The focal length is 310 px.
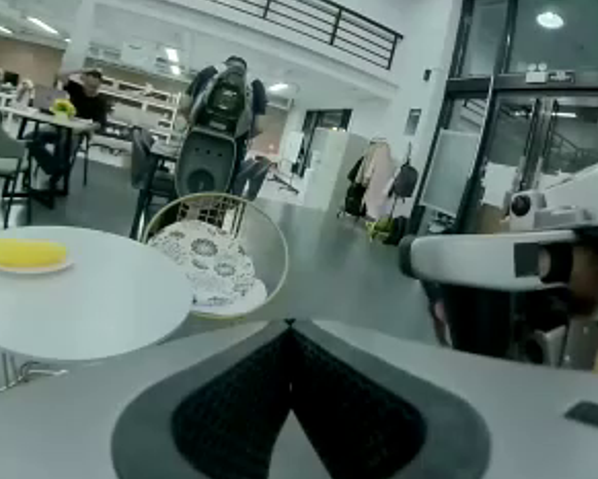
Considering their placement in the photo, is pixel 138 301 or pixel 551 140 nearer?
pixel 138 301

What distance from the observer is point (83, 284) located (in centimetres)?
54.7

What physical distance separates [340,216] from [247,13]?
376.1 cm

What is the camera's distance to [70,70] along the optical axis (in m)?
3.259

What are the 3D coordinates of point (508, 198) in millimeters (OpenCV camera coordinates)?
(2590, -407, 3425)

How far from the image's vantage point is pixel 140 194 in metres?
2.096

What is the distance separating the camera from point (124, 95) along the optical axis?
3897 millimetres

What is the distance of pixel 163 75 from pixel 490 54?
5212 mm

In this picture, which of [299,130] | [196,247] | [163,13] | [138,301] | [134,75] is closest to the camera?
[138,301]

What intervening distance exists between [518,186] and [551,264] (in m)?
4.129

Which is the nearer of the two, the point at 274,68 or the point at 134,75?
the point at 134,75

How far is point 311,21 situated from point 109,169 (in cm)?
402.5

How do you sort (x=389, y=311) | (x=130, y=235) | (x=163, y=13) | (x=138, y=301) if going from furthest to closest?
1. (x=163, y=13)
2. (x=389, y=311)
3. (x=130, y=235)
4. (x=138, y=301)

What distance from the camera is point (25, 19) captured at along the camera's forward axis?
12.393ft

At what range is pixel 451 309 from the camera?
0.654ft

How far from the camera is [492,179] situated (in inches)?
145.67

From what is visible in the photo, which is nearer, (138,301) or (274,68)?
(138,301)

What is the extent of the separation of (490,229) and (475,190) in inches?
23.61

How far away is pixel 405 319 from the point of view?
2444 mm

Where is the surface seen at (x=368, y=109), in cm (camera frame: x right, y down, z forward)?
(142.6, -253.9, 571.0)

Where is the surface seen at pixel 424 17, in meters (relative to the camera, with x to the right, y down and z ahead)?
(2.320, -3.843, 4.387)

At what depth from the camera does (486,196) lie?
3.779m

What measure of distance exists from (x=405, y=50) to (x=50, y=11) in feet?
22.013
